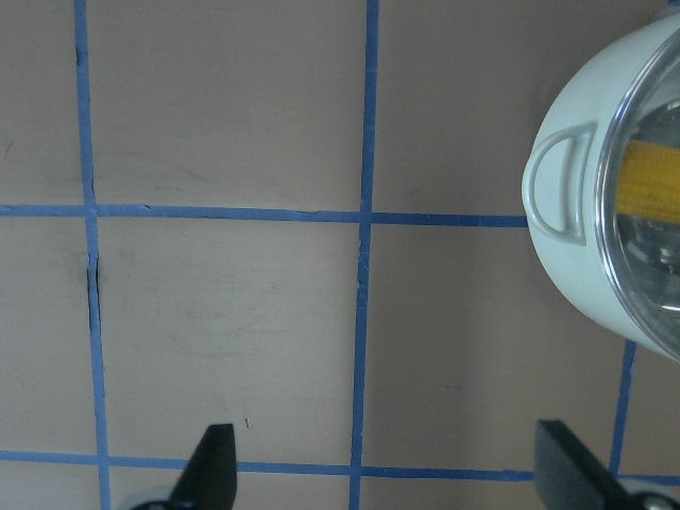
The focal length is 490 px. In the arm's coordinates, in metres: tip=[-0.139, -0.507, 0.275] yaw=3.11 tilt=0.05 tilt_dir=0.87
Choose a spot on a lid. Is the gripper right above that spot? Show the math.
Lid: at (639, 167)
Where the gripper would land: (366, 276)
Offset right in the picture ≈ 0.179 m
Offset up in the picture ≈ 0.090 m
Picture right, in the arm's axes = (cos(yaw), sin(yaw)) = (cos(3.11), sin(3.11)) = (-1.000, 0.032)
Picture up, in the arm's axes = (-sin(yaw), cos(yaw)) = (-0.032, -1.000)
Move = offset right · picture right + offset up · picture up = 0.179 · (-1.000, 0.032) + 0.090 · (-0.032, -1.000) = (-0.182, -0.084) m
Target = tip + move = (-0.139, -0.507) + (-0.182, -0.084) = (-0.321, -0.591) m
Length of the move = √((-0.182)² + (-0.084)²) = 0.200 m
Lined up (within 0.02 m)? 0.200 ≥ 0.02, so no
